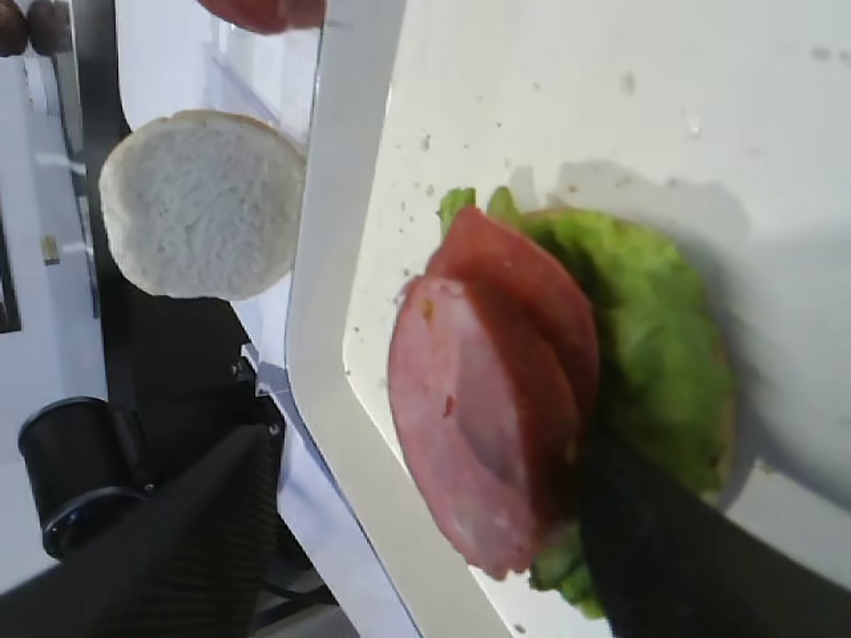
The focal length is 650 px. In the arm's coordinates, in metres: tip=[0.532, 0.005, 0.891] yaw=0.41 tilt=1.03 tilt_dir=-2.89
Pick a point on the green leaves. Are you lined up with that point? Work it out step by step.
Green leaves: pixel (650, 346)
Where the gripper would land if lowered vertically: (494, 458)
Offset right in the image ~ 0.014 m
Offset up in the image ~ 0.022 m
Image right, in the arm's axes = (cos(yaw), sin(yaw)) = (cos(0.41), sin(0.41)) = (0.917, 0.399)
Image up, in the arm's axes = (-sin(yaw), cos(yaw)) = (-0.399, 0.917)
Move = offset right * image right + offset up * image up = 0.014 * (0.917, 0.399) + 0.022 * (-0.399, 0.917) = (0.004, 0.026) m
Target = tip + move = (0.532, 0.005) + (0.004, 0.026) = (0.536, 0.031) m
Distance to move = sqrt(0.004**2 + 0.026**2) = 0.026 m
Lined up (within 0.02 m)? 0.026 >= 0.02, so no
